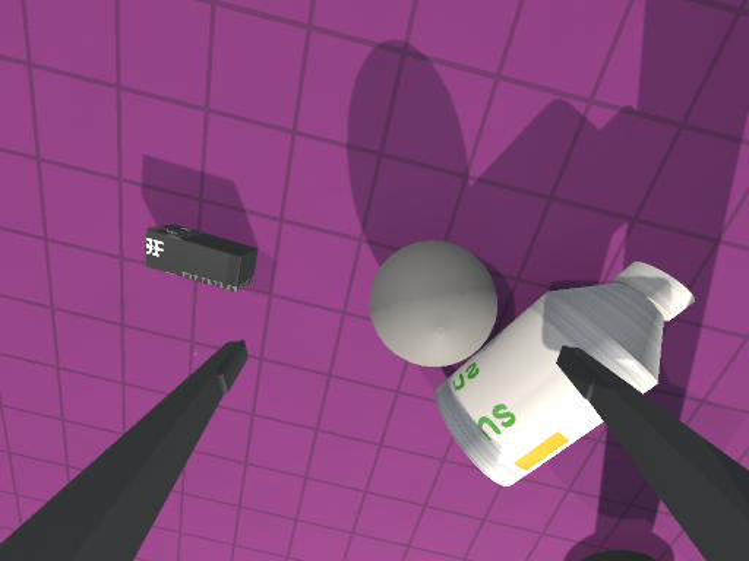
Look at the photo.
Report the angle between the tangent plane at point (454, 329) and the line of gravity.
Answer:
80°
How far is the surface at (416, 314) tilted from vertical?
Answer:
68°
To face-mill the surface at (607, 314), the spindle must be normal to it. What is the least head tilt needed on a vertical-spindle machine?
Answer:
57°
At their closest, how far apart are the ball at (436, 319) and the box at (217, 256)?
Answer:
3.0 in
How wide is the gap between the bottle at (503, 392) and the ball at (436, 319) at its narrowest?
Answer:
0.5 in
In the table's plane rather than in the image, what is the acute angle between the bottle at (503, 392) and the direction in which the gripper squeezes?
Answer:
50°
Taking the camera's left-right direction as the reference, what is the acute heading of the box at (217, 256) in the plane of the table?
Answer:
16°
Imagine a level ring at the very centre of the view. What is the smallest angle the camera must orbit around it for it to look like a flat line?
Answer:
73°
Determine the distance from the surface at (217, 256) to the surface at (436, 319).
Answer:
5.0 in
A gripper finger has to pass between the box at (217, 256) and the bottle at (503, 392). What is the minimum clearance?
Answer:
5.4 in
